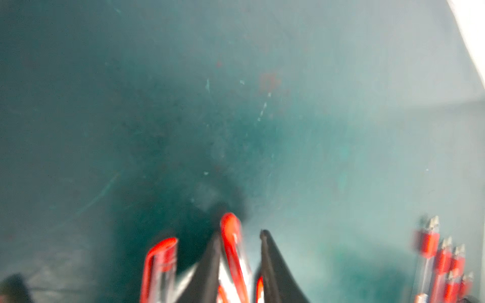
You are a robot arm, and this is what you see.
From this vantage point, how far off is the blurred cap at (230, 236)?
Answer:
about 9.6 centimeters
L/R offset to the blurred cap at (230, 236) from the tips?
Answer:
left: 0.5 centimeters
